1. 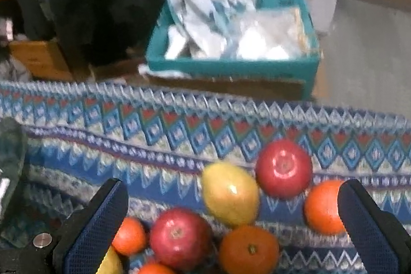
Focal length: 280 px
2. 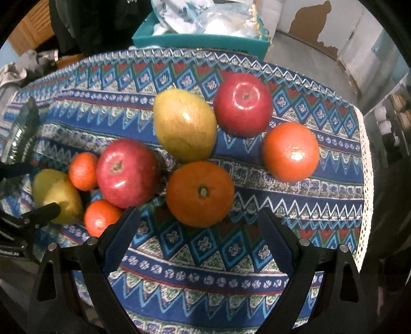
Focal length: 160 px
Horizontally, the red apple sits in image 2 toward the left.
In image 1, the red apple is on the right.
